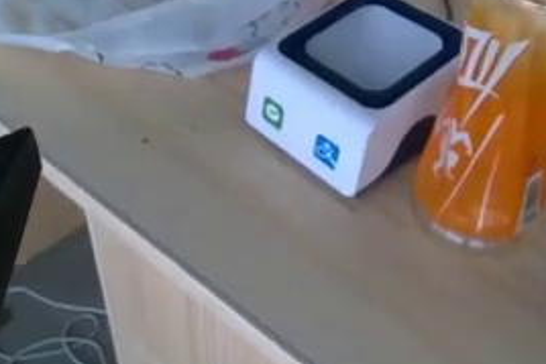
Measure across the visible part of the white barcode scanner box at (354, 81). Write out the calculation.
Actual size ~ 12.6 cm
Opposite edges: (296, 160), (411, 4)
Apparent size = sqrt((411 - 296)**2 + (160 - 4)**2) = 194 px
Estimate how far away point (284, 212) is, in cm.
40.7
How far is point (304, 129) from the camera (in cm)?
40.0
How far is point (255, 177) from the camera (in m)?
0.427
